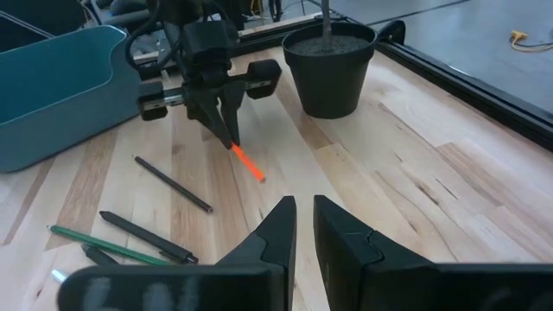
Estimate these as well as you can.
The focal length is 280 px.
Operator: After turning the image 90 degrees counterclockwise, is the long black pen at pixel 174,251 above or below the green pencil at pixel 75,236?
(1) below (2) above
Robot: 2
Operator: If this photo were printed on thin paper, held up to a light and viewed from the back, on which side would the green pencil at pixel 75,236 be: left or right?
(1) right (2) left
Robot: 1
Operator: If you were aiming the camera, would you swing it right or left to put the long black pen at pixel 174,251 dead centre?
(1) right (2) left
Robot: 2
